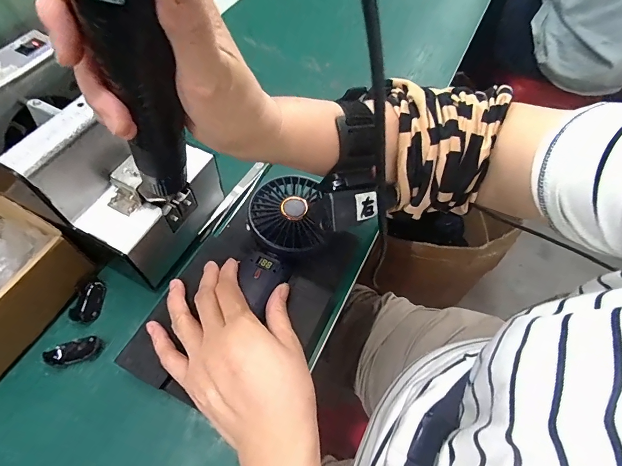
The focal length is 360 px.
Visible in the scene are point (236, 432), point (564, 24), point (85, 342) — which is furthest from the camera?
point (564, 24)

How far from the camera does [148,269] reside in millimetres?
352

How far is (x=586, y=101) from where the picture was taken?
3.325ft

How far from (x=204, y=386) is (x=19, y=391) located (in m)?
0.184

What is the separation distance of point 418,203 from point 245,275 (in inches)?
6.34

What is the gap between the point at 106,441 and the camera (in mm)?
304

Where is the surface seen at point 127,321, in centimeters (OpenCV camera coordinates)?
(-17.7, 8.5, 34.6)

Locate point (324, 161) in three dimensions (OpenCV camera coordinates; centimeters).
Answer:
(1.0, -5.2, 26.1)

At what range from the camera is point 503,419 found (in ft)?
0.746

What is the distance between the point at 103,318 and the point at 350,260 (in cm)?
24.4

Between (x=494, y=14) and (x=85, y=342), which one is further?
(x=494, y=14)

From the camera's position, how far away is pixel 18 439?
0.301 meters

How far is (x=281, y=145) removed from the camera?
0.237m

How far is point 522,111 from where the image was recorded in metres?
0.306

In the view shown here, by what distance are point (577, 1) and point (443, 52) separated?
458mm

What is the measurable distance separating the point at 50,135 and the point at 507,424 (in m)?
0.368

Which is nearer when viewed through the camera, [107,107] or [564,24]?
[107,107]

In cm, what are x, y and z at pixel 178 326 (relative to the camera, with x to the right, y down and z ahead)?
(-10.4, 7.3, 28.1)

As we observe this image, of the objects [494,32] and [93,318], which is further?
[494,32]

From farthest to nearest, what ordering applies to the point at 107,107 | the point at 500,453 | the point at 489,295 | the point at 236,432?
1. the point at 489,295
2. the point at 236,432
3. the point at 500,453
4. the point at 107,107

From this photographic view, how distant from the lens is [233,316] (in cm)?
27.2

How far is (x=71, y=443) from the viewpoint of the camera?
302 mm

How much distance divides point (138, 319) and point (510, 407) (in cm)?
31.9
